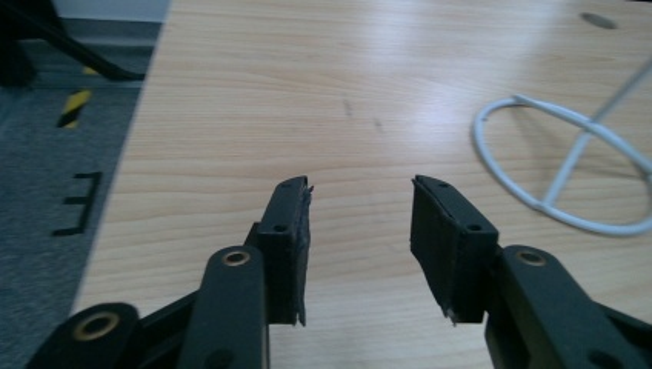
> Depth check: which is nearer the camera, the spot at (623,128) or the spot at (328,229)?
The spot at (328,229)
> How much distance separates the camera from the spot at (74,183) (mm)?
894 mm
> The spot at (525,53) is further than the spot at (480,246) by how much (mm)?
290 mm
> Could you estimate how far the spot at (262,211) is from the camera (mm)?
188 mm
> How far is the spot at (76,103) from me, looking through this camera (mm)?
1087 mm
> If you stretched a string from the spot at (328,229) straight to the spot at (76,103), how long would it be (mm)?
1254 mm
